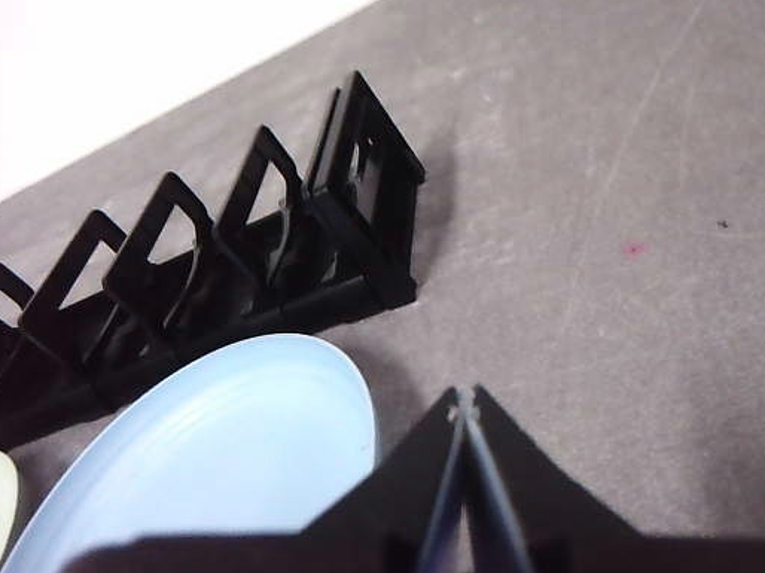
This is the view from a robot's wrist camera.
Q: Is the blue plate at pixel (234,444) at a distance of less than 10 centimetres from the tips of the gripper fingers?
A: No.
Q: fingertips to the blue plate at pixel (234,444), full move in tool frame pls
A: Left 10.6 centimetres, down 11.3 centimetres, forward 14.6 centimetres.
